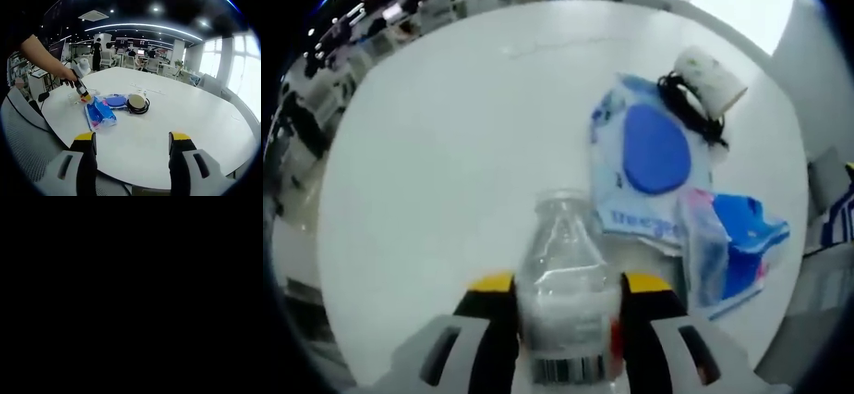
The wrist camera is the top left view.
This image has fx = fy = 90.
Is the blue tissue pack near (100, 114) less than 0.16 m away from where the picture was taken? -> no
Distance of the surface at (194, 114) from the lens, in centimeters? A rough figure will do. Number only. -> 40
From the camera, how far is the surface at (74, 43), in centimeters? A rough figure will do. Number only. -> 427
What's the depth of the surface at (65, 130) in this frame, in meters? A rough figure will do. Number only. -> 0.22
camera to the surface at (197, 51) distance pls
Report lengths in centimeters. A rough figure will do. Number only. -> 328
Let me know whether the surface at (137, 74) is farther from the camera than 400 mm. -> yes
